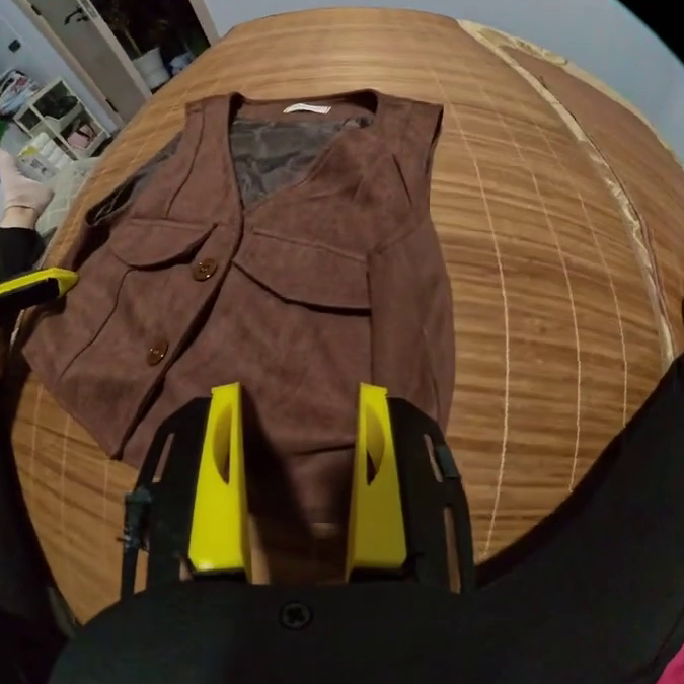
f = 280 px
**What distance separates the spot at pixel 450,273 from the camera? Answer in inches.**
9.5 inches

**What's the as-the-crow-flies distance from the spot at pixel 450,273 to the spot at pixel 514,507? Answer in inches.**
7.9 inches

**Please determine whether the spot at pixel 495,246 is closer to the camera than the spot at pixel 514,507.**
no

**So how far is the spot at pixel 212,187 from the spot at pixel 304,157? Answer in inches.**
4.2 inches

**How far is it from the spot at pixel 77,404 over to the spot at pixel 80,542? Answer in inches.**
6.3 inches

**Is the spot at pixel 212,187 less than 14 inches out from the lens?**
yes

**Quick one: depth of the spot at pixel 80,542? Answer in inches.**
6.5 inches

